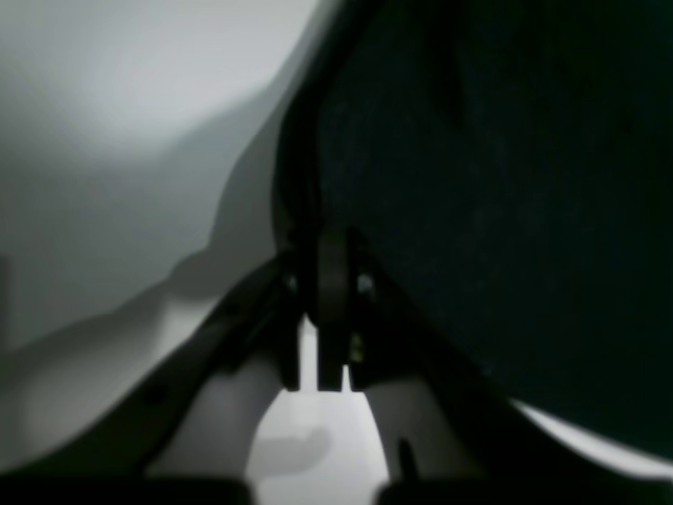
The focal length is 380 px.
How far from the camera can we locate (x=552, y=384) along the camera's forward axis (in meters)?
0.15

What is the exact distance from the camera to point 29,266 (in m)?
0.10

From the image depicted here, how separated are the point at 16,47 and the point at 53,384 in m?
0.09

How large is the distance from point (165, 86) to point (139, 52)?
0.01 meters

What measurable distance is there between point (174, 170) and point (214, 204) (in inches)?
0.61

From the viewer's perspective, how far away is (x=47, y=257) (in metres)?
0.10

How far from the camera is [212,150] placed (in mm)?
117

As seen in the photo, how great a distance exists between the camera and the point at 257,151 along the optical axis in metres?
0.12

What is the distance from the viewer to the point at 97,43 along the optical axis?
4.14 inches

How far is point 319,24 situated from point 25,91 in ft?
0.29

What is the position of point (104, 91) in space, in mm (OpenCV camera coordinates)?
(-66, -46, 106)

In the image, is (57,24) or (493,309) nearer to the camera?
(57,24)

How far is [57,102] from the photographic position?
4.03 inches

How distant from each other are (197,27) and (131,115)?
34 mm

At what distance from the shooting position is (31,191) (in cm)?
10.1

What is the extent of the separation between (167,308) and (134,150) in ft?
0.16

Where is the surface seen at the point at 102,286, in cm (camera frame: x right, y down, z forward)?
(-6.8, 1.0, 10.8)

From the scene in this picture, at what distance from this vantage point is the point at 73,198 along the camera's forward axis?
10.5 centimetres

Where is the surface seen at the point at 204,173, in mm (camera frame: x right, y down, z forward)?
(-41, -24, 116)
